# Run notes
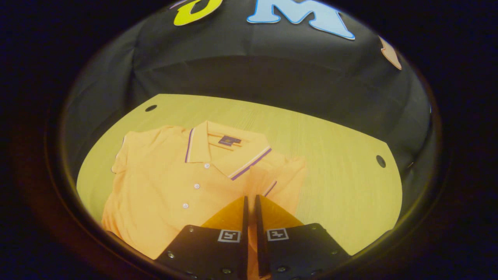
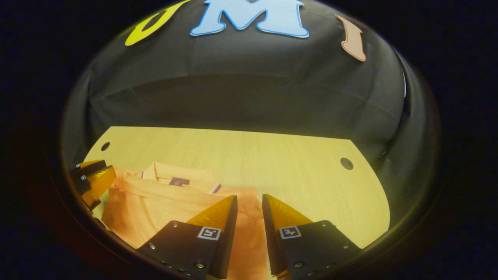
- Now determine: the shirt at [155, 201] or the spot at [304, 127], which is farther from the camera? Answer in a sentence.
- For the shirt at [155, 201] versus the spot at [304, 127], the deeper object is the spot at [304, 127].
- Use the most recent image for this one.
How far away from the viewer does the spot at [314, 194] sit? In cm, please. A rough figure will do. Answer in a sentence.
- Seen from the camera, the spot at [314, 194] lies at a depth of 21 cm.
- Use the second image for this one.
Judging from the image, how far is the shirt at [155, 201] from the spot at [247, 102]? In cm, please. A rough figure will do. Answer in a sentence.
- The shirt at [155, 201] and the spot at [247, 102] sit about 34 cm from each other.
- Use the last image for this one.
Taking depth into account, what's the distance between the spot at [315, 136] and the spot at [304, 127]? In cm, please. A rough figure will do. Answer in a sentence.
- The spot at [304, 127] lies at a distance from the spot at [315, 136] of about 6 cm.
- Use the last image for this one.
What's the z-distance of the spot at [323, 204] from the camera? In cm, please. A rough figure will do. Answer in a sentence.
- The distance from the camera to the spot at [323, 204] is 19 cm.
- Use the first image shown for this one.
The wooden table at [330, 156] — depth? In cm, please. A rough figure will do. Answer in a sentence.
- Relative to the camera, the wooden table at [330, 156] sits at a depth of 23 cm.
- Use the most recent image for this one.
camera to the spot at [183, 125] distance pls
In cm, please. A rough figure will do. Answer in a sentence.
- The depth at the spot at [183, 125] is 35 cm.
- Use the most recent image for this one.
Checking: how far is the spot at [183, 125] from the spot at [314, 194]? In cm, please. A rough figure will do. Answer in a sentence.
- A straight line from the spot at [183, 125] to the spot at [314, 194] would be 41 cm long.
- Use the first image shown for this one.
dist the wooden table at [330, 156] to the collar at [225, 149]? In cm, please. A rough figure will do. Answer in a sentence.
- Between the wooden table at [330, 156] and the collar at [225, 149], the distance is 22 cm.
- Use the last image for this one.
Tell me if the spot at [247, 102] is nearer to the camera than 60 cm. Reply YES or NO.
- YES
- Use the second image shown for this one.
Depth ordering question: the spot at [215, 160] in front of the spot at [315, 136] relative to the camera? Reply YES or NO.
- YES
